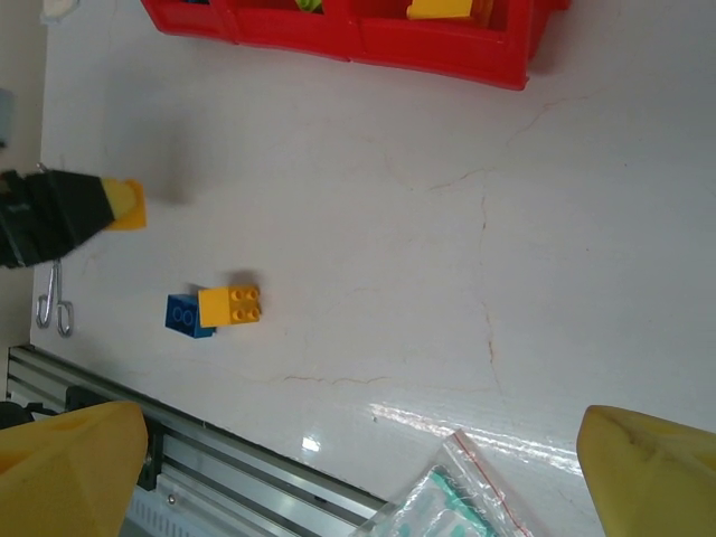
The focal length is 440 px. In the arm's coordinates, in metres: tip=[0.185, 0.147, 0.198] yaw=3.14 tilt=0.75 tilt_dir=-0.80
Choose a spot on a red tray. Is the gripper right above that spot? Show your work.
Red tray: pixel (425, 54)
Going straight down, the gripper lands at: (540, 339)
Error right in the image: about -0.053 m
Error up in the image: about 0.166 m
Image right, in the arm's axes = (cos(yaw), sin(yaw)) = (cos(3.14), sin(3.14)) = (-1.000, 0.002)
Image up, in the arm's axes = (-sin(yaw), cos(yaw)) = (-0.002, -1.000)
Move = error right * image right + error up * image up = -0.053 * (-1.000, 0.002) + 0.166 * (-0.002, -1.000) = (0.053, -0.166) m
New position = tip + move = (0.185, 0.147) + (0.053, -0.166) = (0.238, -0.019) m
Distance to move = sqrt(0.053^2 + (-0.166)^2) = 0.174 m
Lined up (within 0.02 m)? 0.174 >= 0.02, so no
